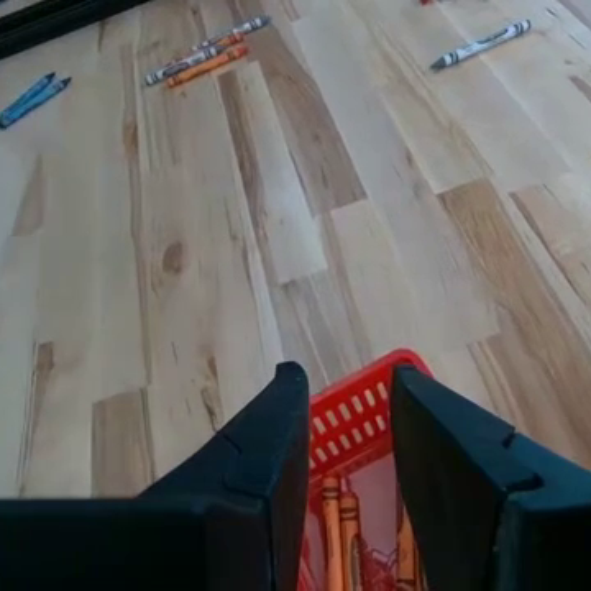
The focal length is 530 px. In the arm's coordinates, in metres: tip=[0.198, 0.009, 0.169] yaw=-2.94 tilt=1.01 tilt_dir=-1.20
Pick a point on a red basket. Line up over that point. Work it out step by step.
Red basket: pixel (352, 445)
Where the gripper would land: (429, 551)
Gap right in the image ≈ -0.032 m
Gap up in the image ≈ 0.048 m
Image right, in the arm's axes = (cos(yaw), sin(yaw)) = (cos(-2.94), sin(-2.94)) = (-0.980, -0.200)
Image up, in the arm's axes = (-sin(yaw), cos(yaw)) = (0.200, -0.980)
Move = gap right * image right + gap up * image up = -0.032 * (-0.980, -0.200) + 0.048 * (0.200, -0.980) = (0.041, -0.041) m
New position = tip + move = (0.198, 0.009) + (0.041, -0.041) = (0.239, -0.032) m
Length of the move = sqrt(0.041^2 + (-0.041)^2) = 0.058 m
Already lined up (within 0.02 m)? 0.058 >= 0.02, so no
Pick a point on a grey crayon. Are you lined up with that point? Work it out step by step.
Grey crayon: pixel (462, 54)
Where the gripper would land: (429, 551)
Gap right in the image ≈ 0.078 m
Gap up in the image ≈ 0.381 m
Image right, in the arm's axes = (cos(yaw), sin(yaw)) = (cos(-2.94), sin(-2.94)) = (-0.980, -0.200)
Image up, in the arm's axes = (-sin(yaw), cos(yaw)) = (0.200, -0.980)
Move = gap right * image right + gap up * image up = 0.078 * (-0.980, -0.200) + 0.381 * (0.200, -0.980) = (0.000, -0.389) m
New position = tip + move = (0.198, 0.009) + (0.000, -0.389) = (0.198, -0.380) m
Length of the move = sqrt(0.000^2 + (-0.389)^2) = 0.389 m
Lined up (within 0.02 m)? 0.389 >= 0.02, so no
